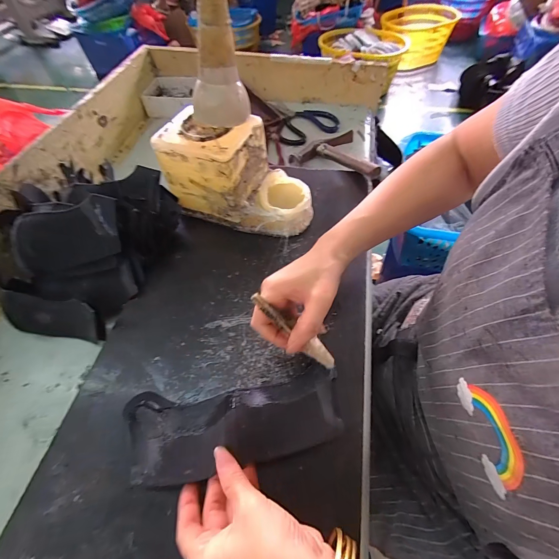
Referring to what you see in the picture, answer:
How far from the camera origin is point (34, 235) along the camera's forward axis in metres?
0.336

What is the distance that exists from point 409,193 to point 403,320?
7.79 inches

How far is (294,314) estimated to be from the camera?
293 millimetres

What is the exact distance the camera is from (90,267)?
0.358 m

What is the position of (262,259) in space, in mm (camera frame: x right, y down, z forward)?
(-24, -28, 401)

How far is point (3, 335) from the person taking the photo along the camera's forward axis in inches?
15.15

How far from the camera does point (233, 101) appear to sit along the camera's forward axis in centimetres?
34.8

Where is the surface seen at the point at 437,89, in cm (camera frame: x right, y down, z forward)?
(121.7, -146.0, 223.2)

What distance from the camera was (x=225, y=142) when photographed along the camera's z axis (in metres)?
0.349

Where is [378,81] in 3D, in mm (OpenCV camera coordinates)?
(216, -433, 633)

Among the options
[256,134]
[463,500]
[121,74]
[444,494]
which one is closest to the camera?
[463,500]

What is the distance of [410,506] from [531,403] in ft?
0.801

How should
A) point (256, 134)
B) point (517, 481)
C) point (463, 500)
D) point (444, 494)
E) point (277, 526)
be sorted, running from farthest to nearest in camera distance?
1. point (256, 134)
2. point (444, 494)
3. point (463, 500)
4. point (277, 526)
5. point (517, 481)

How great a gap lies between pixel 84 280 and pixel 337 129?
551 millimetres

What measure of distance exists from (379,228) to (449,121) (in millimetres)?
2288

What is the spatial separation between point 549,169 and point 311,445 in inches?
10.66

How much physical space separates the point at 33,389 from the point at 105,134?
47.8 cm

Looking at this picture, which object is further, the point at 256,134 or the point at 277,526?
the point at 256,134

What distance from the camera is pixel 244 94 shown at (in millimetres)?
355

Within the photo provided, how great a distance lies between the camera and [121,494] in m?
0.259

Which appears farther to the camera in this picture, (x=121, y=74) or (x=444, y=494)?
(x=121, y=74)

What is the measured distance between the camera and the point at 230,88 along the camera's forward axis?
13.41 inches

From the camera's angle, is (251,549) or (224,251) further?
(224,251)
